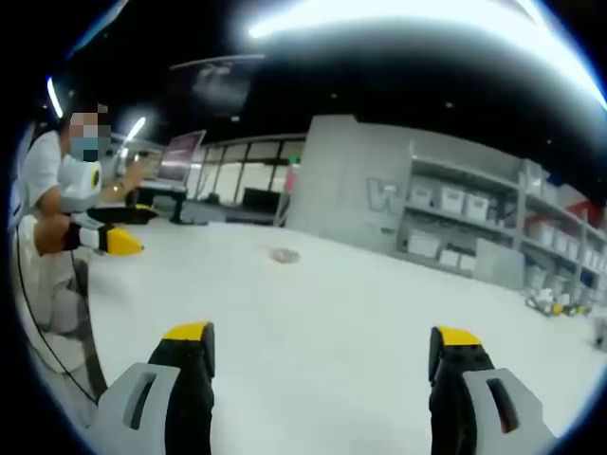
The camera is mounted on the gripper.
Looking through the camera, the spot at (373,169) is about 2761 millimeters away.
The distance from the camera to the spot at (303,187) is 3267 millimeters.
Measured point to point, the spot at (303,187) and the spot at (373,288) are 2960 millimeters apart.
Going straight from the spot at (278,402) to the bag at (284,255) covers 454 millimeters.
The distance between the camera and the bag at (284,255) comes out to 558 millimeters.
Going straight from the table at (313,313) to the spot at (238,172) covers 4766 millimeters.
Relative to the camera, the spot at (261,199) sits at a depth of 3691 millimeters.
